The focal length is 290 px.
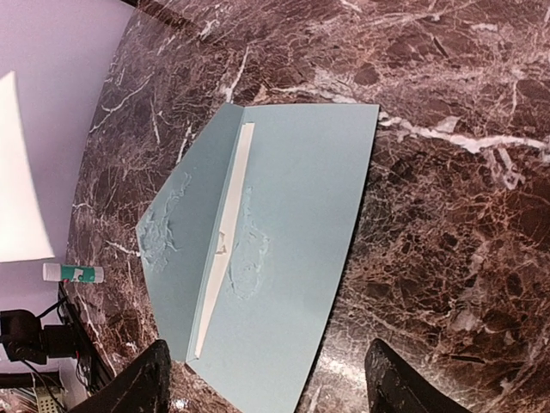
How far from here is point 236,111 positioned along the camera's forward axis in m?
0.220

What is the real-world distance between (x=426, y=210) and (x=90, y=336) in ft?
1.643

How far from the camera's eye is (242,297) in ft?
0.628

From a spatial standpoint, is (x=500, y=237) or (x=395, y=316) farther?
(x=395, y=316)

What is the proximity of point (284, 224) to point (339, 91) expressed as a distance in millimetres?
90

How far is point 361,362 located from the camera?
13.7cm

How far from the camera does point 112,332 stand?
0.333 m

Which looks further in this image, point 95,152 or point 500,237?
point 95,152

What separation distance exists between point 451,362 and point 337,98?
0.160 meters

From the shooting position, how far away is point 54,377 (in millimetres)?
551

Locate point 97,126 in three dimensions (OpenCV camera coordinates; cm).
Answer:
(-33.4, -16.0, 50.2)

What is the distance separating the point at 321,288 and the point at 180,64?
0.963 ft

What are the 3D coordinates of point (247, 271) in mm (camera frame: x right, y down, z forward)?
(-13, 43, 192)

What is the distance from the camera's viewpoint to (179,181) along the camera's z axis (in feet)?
0.667

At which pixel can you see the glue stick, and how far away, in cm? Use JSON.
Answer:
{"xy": [73, 274], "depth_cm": 33.1}

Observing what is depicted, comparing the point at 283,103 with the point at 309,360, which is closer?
the point at 309,360

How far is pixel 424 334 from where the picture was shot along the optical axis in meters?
0.119

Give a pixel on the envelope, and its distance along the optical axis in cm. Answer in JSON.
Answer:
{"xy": [292, 224], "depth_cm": 17.7}

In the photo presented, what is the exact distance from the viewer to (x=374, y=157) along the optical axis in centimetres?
15.1
